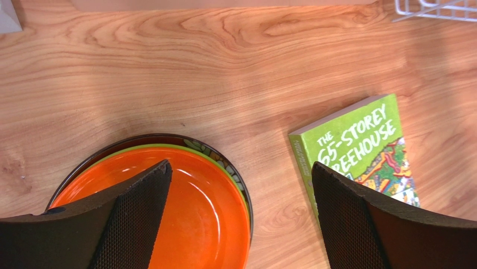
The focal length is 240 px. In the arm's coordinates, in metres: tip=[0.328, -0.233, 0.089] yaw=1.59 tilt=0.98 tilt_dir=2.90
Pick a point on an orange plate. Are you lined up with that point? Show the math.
Orange plate: pixel (202, 240)
Spot straight below the gripper: (218, 162)
Gap right in the picture ≈ -0.007 m
Gap up in the picture ≈ -0.068 m
Picture right, in the arm's axes = (cos(yaw), sin(yaw)) = (cos(1.59), sin(1.59)) = (-0.019, 1.000)
Picture up, in the arm's axes = (-sin(yaw), cos(yaw)) = (-1.000, -0.019)
Move = gap right × picture right + gap up × picture up = -0.007 × (-0.019, 1.000) + (-0.068) × (-1.000, -0.019) = (0.068, -0.006) m
Goal = tip + move = (0.328, -0.233) + (0.068, -0.006) = (0.396, -0.239) m
Distance to move = √(0.068² + (-0.006)²) = 0.068 m
Lined up (within 0.02 m)? 0.068 ≥ 0.02, so no
